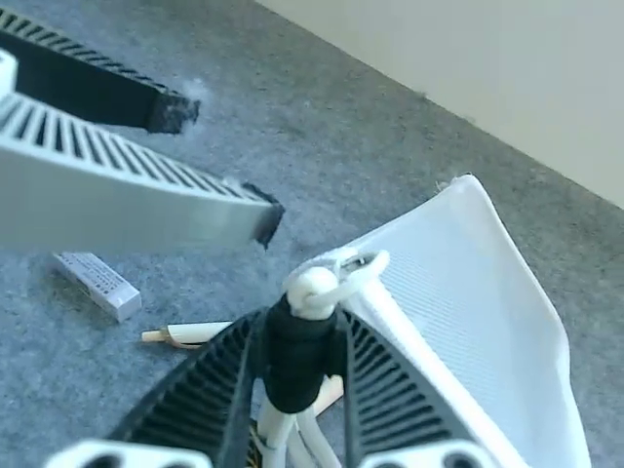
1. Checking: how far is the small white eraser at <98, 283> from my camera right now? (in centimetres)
23.9 centimetres
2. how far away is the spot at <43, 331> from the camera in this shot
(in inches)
9.1 inches
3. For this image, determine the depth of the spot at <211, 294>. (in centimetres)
26.6 centimetres
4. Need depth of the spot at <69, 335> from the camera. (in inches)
9.1 inches
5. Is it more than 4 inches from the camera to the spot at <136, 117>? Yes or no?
yes
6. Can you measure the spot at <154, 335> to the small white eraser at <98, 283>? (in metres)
0.042 metres
